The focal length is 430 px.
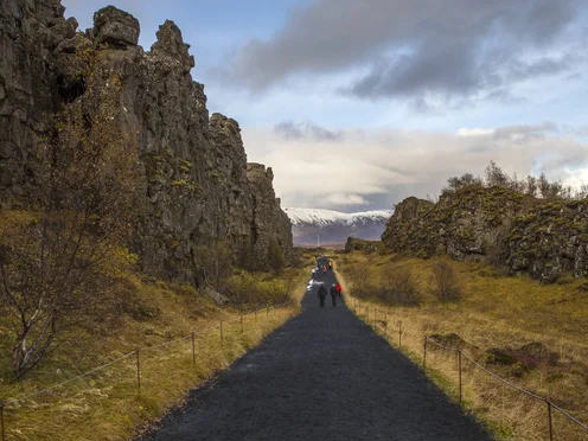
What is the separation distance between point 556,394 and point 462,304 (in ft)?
117

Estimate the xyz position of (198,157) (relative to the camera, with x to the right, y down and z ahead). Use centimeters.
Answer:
(-1140, -757, 5163)

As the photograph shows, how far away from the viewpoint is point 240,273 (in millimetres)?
58701

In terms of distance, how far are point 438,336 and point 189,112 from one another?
121 ft

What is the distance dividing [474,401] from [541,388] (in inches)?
179

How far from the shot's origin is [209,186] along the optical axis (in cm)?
5569

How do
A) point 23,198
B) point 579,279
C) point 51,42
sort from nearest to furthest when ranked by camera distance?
point 23,198, point 51,42, point 579,279

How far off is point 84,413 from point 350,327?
2536 centimetres

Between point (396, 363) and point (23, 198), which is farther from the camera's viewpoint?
point (23, 198)

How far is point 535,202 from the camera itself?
232 ft

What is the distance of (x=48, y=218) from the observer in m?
15.0

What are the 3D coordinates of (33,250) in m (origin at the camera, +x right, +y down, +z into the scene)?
(-12.62, 1.46, 20.93)

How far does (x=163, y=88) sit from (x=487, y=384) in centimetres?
4003

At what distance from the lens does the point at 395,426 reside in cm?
1308

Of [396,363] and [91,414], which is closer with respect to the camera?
[91,414]

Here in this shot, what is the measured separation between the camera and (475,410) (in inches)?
557

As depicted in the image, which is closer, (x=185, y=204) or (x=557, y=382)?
(x=557, y=382)

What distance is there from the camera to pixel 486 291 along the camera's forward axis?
54944 mm

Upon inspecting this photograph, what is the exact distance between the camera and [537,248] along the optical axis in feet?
182

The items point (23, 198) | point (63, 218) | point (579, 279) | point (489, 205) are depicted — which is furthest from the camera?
point (489, 205)

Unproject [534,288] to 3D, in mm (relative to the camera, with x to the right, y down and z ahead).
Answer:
(27478, 7802, 50128)

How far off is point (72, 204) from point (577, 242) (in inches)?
2067

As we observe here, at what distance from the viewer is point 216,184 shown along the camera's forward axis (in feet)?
208
